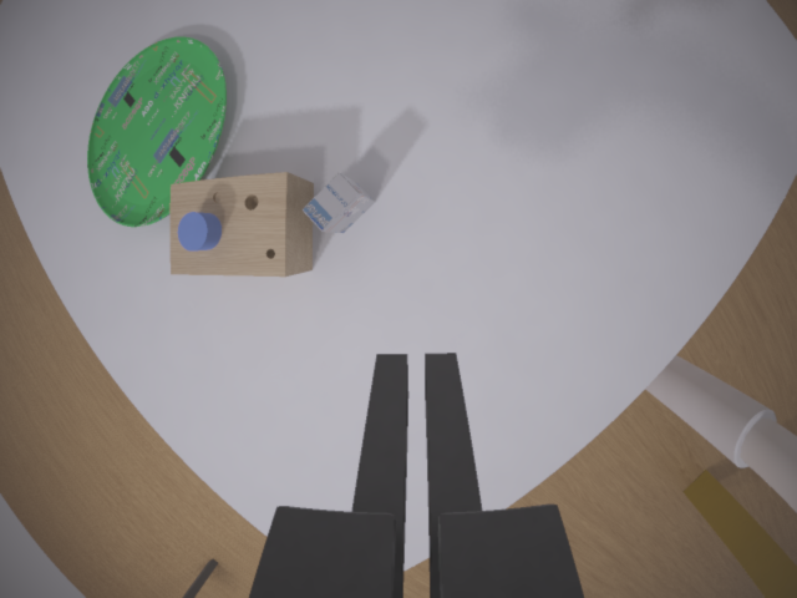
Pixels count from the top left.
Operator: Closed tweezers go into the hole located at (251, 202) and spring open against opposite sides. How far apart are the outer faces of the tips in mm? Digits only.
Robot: 13
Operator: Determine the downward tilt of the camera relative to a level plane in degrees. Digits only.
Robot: 79
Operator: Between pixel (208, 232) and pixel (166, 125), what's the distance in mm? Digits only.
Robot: 207
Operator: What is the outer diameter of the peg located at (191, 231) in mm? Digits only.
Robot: 33
